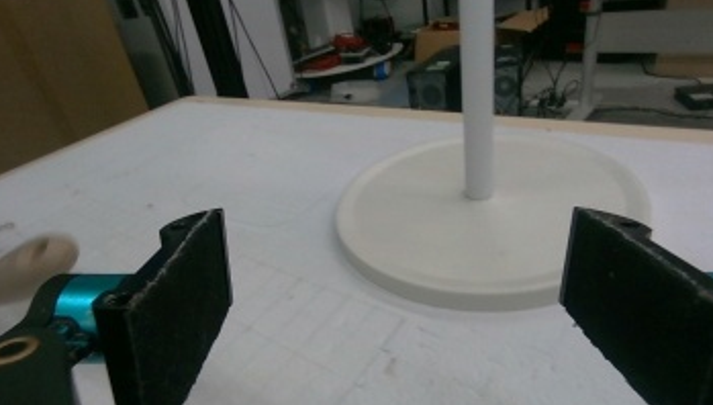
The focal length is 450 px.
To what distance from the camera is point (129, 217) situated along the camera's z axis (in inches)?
15.95

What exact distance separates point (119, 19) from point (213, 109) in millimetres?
2014

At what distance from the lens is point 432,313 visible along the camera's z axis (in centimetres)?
24.1

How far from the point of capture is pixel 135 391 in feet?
0.20

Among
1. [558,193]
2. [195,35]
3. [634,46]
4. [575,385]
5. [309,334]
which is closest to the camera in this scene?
[575,385]

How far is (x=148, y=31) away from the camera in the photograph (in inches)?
86.50

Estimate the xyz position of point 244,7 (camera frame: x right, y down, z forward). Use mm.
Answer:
(-638, -1106, 2534)

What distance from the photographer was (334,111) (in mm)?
569

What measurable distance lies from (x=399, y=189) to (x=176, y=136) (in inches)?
15.01

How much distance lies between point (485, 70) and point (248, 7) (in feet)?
8.54

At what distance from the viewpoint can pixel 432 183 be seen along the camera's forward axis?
0.34 metres

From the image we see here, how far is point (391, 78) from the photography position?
3.14 meters

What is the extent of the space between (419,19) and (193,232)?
12.595ft

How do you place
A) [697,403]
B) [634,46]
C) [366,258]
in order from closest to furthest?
[697,403] → [366,258] → [634,46]

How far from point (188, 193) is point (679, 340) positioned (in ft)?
1.38

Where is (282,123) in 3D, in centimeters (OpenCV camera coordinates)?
(-9.3, -9.9, 56.2)

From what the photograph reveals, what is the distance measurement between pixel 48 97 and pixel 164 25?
0.69 m

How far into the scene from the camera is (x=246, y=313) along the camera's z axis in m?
0.27

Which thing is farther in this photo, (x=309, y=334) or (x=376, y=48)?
(x=376, y=48)

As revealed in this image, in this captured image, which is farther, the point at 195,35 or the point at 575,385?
the point at 195,35

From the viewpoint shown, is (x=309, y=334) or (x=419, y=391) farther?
(x=309, y=334)

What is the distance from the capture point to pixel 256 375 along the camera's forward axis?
22.4 centimetres

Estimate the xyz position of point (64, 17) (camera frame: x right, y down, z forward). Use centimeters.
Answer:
(-115.7, -73.1, 174.8)
